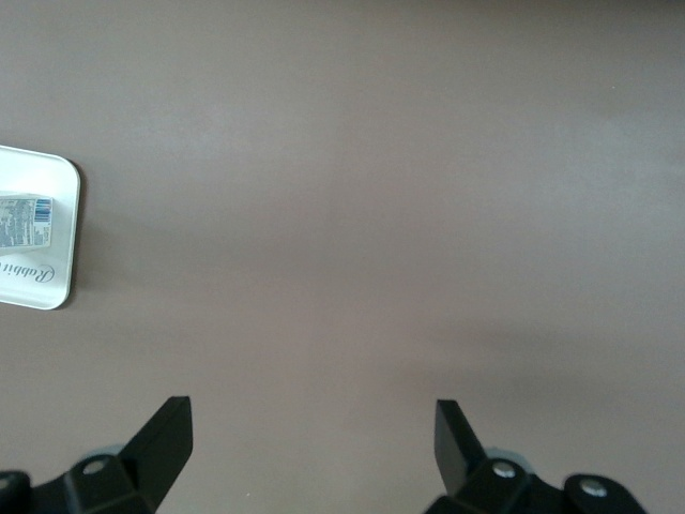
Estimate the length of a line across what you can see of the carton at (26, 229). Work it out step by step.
Real size: about 7.2 cm
Opposite edges: (26, 196), (26, 250)
Size in pixels = 250 - 196 = 54 px
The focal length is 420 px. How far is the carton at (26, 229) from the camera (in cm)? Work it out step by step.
Distance from the camera = focal length * real size / size in pixels = 420 * 7.2 / 54 = 56.0 cm
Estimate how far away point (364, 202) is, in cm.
57.5
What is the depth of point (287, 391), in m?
0.613
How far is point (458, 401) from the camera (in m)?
0.608
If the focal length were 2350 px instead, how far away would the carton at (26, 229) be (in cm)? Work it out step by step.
Distance from the camera = focal length * real size / size in pixels = 2350 * 7.2 / 54 = 313.3 cm
